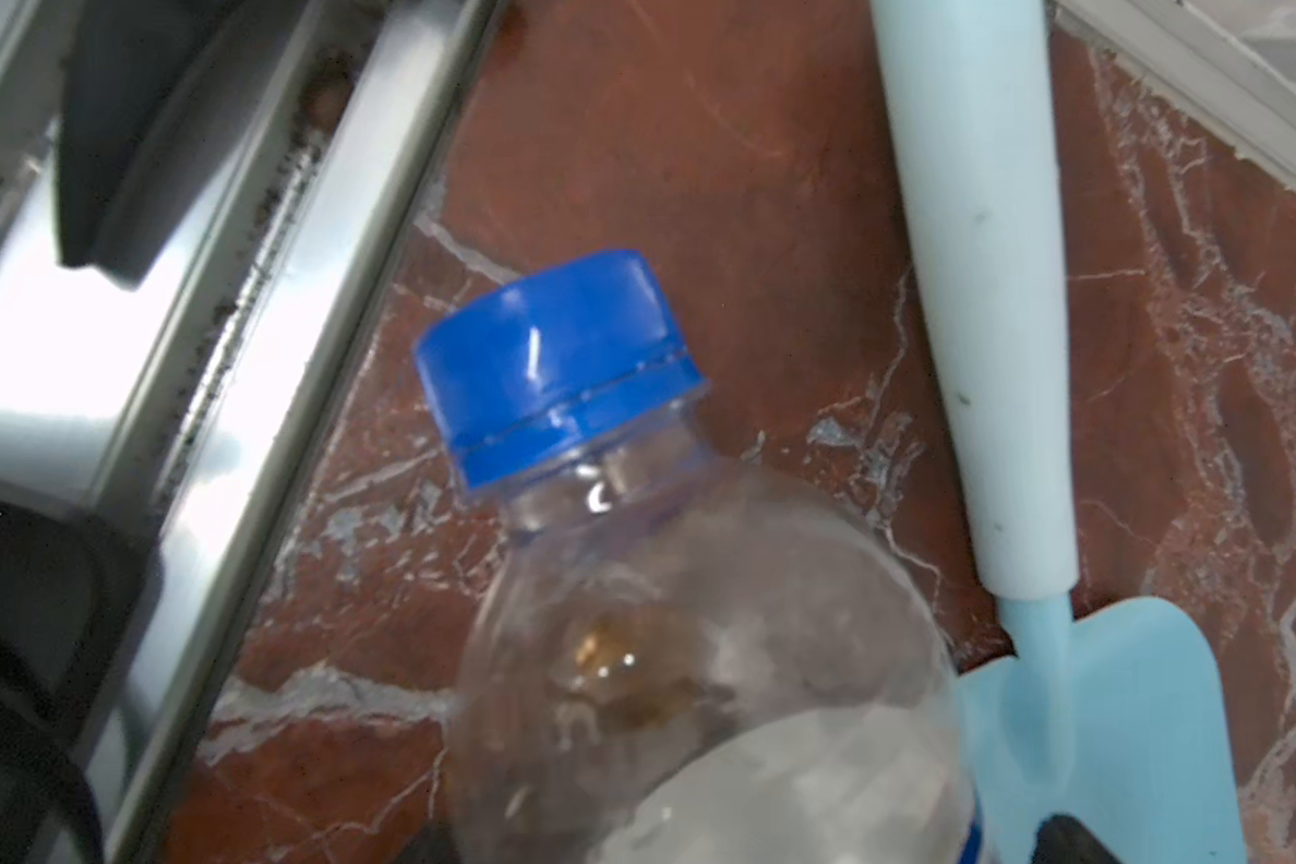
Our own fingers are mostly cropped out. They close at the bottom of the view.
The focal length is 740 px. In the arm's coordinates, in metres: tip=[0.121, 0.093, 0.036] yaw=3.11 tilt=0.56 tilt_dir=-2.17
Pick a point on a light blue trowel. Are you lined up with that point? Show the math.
Light blue trowel: at (981, 240)
Where the gripper would land: (738, 863)
Error right in the picture ≈ 0.042 m
Error up in the picture ≈ 0.078 m
Picture right, in the arm's axes = (cos(yaw), sin(yaw)) = (cos(3.11), sin(3.11)) = (-1.000, 0.032)
Picture up, in the arm's axes = (-sin(yaw), cos(yaw)) = (-0.032, -1.000)
Move = error right × picture right + error up × picture up = 0.042 × (-1.000, 0.032) + 0.078 × (-0.032, -1.000) = (-0.044, -0.077) m
New position = tip + move = (0.121, 0.093) + (-0.044, -0.077) = (0.077, 0.016) m
Length of the move = √((-0.044)² + (-0.077)²) = 0.089 m
Lined up (within 0.02 m)? 0.089 ≥ 0.02, so no
